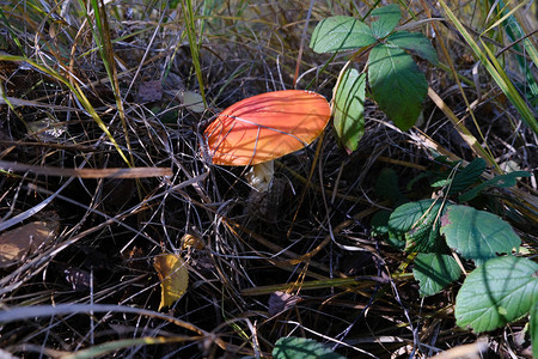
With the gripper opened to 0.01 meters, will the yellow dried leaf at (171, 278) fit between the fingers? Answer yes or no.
no
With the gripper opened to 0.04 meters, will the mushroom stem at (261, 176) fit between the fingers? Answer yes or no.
yes
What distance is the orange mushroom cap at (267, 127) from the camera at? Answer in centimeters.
45.9
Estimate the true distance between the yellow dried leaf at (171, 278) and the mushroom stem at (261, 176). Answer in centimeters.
12.2
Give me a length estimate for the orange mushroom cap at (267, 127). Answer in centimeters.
9.9
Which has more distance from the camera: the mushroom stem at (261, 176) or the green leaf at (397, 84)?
mushroom stem
